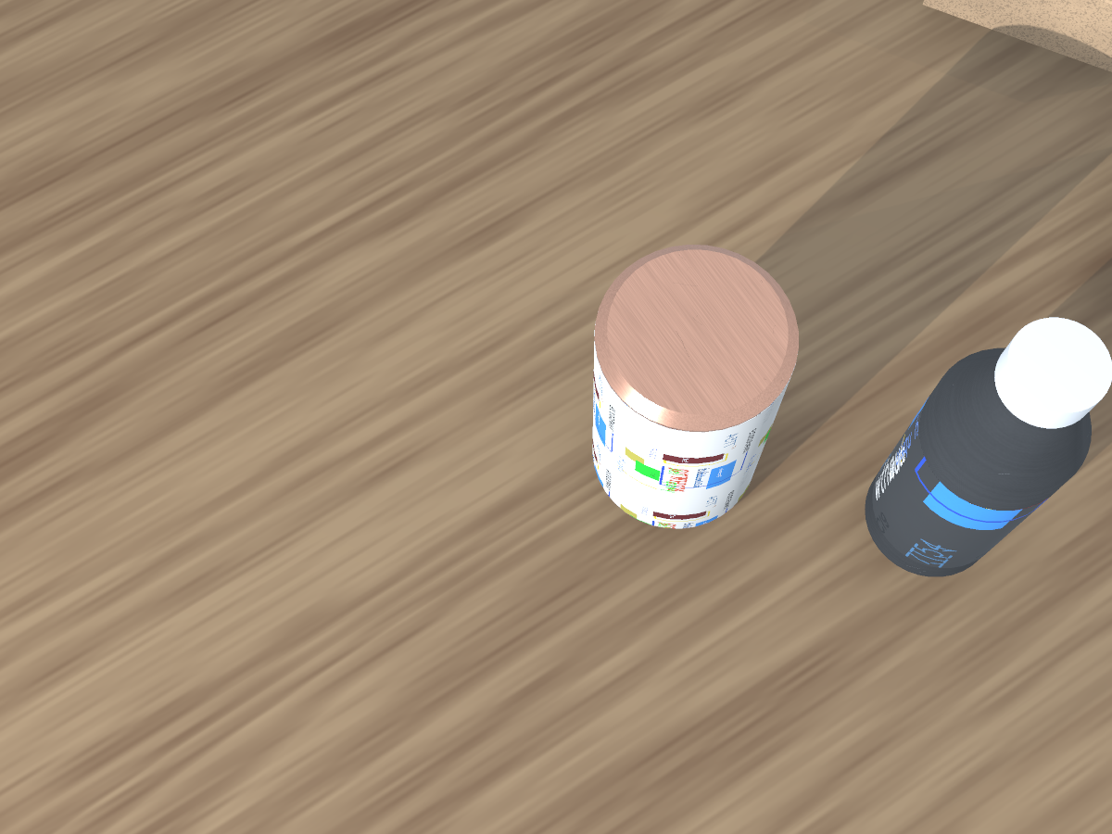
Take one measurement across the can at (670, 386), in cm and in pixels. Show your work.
Actual size ≈ 6.4 cm
Edges: (593, 385), (786, 388)
Size in the image = sqrt((786 - 593)^2 + (388 - 385)^2) = 193 px
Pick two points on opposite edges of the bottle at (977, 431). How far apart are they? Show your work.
Actual size ≈ 5.0 cm
Edges: (936, 385), (1042, 503)
Size in the image = sqrt((1042 - 936)^2 + (503 - 385)^2) = 159 px
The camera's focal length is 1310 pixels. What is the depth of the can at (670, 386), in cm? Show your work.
Depth = focal length * actual size / size in the image = 1310 * 6.4 / 193 = 43.4 cm
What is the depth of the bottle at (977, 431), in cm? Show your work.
Depth = focal length * actual size / size in the image = 1310 * 5.0 / 159 = 41.2 cm
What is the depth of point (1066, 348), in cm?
38.2
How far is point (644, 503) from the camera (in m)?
0.50
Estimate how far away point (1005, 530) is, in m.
0.46
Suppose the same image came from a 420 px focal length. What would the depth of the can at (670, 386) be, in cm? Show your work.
Depth = focal length * actual size / size in the image = 420 * 6.4 / 193 = 13.9 cm
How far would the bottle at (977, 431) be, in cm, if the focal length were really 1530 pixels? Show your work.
Depth = focal length * actual size / size in the image = 1530 * 5.0 / 159 = 48.1 cm
